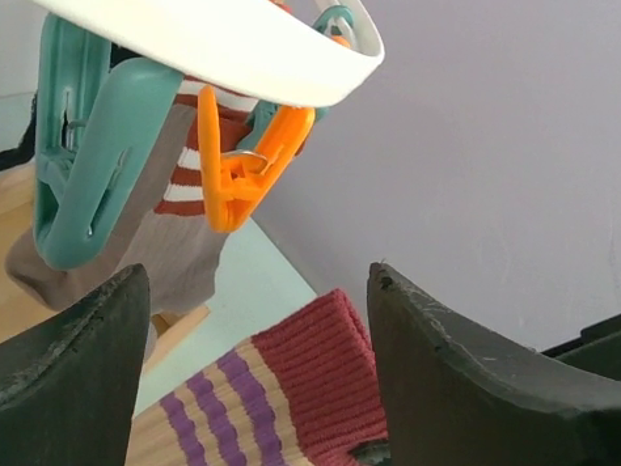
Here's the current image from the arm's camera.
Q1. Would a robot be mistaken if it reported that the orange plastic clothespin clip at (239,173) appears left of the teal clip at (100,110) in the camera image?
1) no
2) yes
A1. 2

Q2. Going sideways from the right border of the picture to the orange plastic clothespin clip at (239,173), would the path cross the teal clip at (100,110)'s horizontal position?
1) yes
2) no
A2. 2

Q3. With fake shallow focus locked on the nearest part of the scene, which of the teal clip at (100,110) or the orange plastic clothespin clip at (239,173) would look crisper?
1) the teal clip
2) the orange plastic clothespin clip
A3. 1

